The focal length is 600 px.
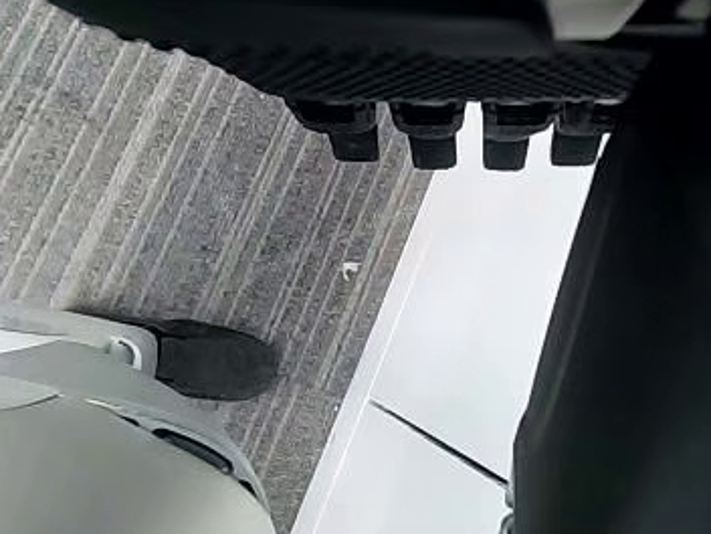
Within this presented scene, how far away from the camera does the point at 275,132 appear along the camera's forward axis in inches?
25.38

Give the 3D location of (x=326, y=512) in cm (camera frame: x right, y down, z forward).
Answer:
(-2.4, 21.5, 54.5)

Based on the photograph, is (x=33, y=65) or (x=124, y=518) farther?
(x=33, y=65)

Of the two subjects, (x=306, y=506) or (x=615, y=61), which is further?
(x=306, y=506)

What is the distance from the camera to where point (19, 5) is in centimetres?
60.9

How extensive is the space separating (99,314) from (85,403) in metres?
0.464

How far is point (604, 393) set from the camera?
0.056m

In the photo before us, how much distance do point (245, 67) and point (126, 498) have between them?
11.2 centimetres

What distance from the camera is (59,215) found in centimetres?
60.9

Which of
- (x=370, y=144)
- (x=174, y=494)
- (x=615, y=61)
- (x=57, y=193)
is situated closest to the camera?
(x=615, y=61)

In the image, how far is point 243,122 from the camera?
639 mm

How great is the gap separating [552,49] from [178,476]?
0.469 feet

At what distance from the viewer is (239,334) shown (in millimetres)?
627

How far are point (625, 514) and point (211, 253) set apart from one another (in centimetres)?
59.8

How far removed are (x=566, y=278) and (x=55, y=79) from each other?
64.6 cm

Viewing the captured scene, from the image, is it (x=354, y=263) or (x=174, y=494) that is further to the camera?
(x=354, y=263)

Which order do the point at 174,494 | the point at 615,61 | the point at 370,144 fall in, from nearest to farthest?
1. the point at 615,61
2. the point at 370,144
3. the point at 174,494

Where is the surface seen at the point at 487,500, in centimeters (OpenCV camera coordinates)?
(6.3, 11.1, 28.3)

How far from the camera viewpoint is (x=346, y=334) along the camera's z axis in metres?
0.650

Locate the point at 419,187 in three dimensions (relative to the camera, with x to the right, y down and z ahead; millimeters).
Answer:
(72, -90, 670)

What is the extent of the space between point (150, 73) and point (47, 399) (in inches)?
20.58

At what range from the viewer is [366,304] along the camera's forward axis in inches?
25.82

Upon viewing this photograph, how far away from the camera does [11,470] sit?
14.1 cm
